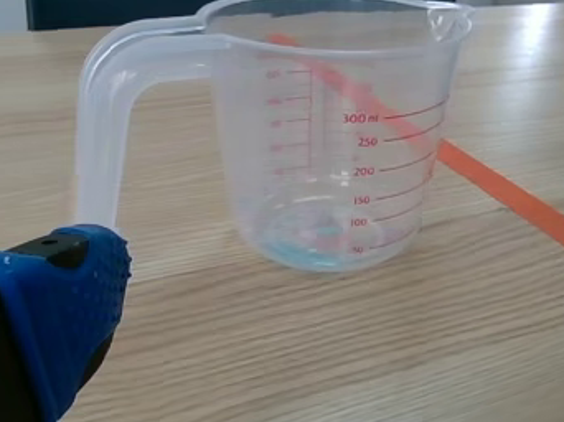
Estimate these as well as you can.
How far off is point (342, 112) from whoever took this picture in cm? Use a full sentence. The z-distance from the camera to point (342, 112) is 19.8 centimeters.
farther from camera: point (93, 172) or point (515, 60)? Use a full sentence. Between point (93, 172) and point (515, 60), the one lying at greater depth is point (515, 60).
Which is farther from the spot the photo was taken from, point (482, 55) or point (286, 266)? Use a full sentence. Of point (482, 55) and point (286, 266), the more distant from the viewpoint is point (482, 55).
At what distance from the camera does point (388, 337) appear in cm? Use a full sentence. Seen from the camera, point (388, 337) lies at a depth of 21.1 centimeters.
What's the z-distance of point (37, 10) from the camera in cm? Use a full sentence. From the look of it, point (37, 10) is 61.7 centimeters from the camera.
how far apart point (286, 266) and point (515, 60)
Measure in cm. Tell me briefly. Straight-line distance, point (286, 266) to point (515, 60): 36.6 centimeters.
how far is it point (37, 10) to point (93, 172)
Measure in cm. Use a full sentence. The vector from point (37, 10) to point (93, 172) has a length of 45.8 centimeters.
